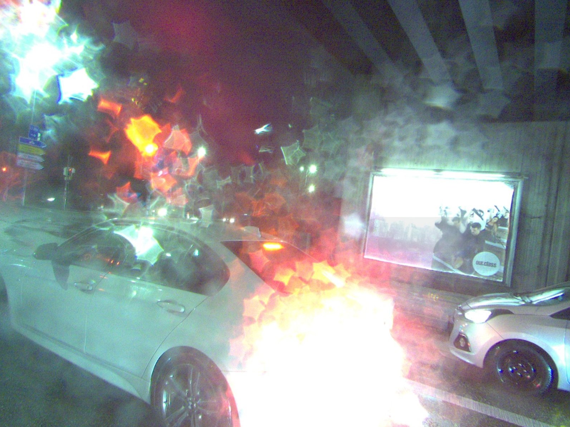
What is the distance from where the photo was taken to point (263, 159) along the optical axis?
28.9 meters

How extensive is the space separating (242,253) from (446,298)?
27.0 feet

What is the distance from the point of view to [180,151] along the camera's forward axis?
73074mm

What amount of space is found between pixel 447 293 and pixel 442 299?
98cm

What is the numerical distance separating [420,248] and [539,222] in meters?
2.84

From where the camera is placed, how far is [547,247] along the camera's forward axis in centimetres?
918

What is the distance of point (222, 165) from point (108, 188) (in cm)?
2831

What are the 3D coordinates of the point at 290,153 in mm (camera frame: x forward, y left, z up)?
(37639, -574, 6090)

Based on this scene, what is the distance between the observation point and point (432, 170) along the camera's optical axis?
9.77 meters

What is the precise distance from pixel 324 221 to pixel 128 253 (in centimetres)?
1213

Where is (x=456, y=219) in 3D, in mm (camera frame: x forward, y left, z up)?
(9964, -4712, -175)

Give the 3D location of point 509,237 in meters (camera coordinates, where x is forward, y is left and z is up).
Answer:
(9.39, -5.77, -0.61)

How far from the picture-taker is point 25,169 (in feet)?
77.0

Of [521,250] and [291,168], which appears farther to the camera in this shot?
[291,168]

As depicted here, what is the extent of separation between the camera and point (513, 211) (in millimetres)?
9403

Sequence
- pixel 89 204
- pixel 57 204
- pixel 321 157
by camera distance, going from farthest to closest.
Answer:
pixel 321 157 > pixel 89 204 > pixel 57 204

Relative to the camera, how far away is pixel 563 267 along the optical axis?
354 inches

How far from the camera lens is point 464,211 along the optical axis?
9.90 metres

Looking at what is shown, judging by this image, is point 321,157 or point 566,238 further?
point 321,157

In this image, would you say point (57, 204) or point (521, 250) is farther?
point (57, 204)

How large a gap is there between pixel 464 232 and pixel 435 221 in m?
0.78

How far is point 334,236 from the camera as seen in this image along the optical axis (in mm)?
13613

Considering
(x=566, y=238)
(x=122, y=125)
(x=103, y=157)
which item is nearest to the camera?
(x=566, y=238)
